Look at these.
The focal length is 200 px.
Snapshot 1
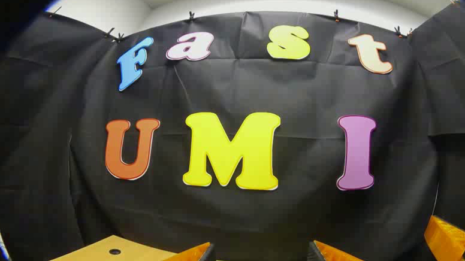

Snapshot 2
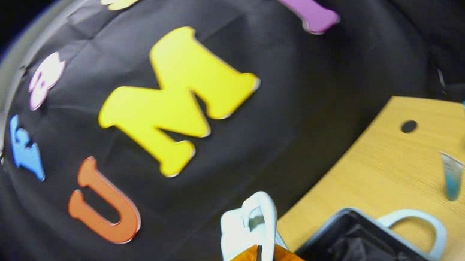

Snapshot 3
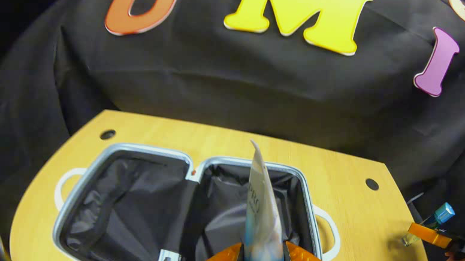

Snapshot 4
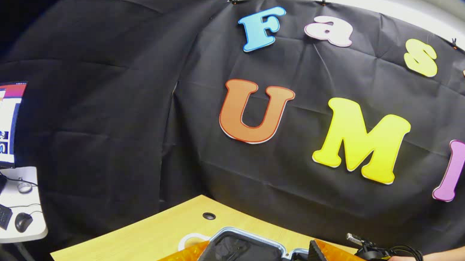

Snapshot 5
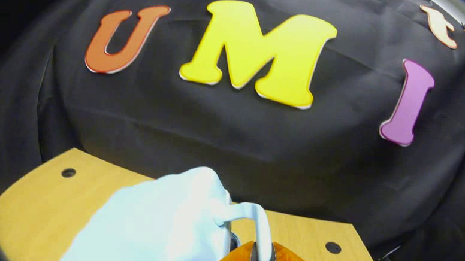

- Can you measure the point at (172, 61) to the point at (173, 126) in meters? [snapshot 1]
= 0.318
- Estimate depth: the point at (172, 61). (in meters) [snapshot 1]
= 0.735
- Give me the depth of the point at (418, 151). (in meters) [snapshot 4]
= 0.461
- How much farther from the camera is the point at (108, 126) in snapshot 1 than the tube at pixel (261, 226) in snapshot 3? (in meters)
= 0.643
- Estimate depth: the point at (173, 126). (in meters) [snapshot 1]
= 0.696
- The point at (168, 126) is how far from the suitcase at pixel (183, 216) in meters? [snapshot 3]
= 0.390
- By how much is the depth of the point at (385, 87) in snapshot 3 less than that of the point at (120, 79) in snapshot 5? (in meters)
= 0.085
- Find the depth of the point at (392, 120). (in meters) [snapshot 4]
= 0.528
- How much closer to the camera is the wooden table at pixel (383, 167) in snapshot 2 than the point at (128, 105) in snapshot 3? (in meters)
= 0.258
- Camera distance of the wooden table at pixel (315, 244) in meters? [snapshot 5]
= 0.377
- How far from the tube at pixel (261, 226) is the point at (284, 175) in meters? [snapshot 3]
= 0.301
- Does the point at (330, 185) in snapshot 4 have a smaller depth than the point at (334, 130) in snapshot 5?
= No
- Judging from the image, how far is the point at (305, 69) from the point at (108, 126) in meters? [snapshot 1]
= 0.859
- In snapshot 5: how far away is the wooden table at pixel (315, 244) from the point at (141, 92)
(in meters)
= 0.672
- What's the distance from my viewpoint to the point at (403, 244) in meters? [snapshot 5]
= 0.396
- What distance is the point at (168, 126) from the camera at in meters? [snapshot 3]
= 0.593
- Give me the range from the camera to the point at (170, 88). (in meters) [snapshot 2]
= 0.431
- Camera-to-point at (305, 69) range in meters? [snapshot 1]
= 0.637
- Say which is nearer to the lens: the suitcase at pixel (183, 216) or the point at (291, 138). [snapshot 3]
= suitcase at pixel (183, 216)
